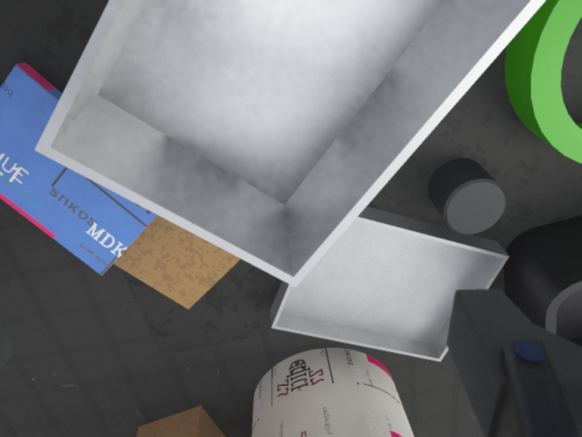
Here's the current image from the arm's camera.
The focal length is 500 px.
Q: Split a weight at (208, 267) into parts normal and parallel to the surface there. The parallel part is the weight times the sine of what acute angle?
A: approx. 0 degrees
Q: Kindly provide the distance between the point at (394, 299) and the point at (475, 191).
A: approx. 8.7 cm
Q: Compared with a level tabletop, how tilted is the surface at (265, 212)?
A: approx. 90 degrees
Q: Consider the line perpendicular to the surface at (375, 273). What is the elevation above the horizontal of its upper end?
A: approx. 90 degrees
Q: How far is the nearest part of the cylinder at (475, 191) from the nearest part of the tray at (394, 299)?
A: approx. 1.0 cm
